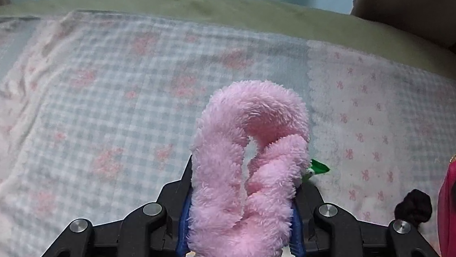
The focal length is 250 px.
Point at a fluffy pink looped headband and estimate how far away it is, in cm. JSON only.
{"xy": [239, 230], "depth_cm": 7.9}
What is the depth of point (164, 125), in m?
0.33
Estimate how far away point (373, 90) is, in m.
0.40
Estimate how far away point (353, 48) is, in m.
0.44
